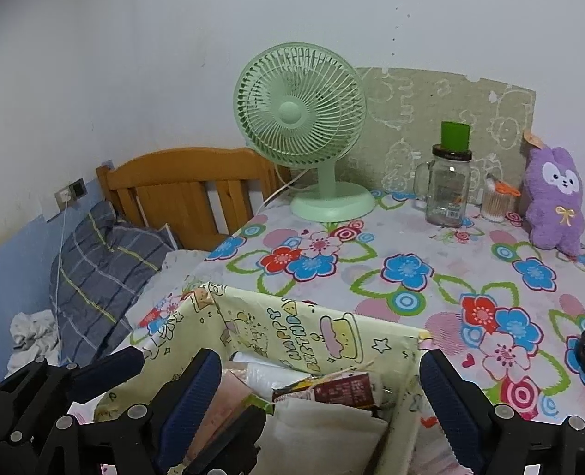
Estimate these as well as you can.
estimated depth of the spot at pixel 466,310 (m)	0.291
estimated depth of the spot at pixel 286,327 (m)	0.218
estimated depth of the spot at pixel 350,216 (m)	0.527
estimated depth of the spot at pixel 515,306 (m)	0.277
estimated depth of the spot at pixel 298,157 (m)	0.455
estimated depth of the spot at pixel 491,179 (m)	0.466
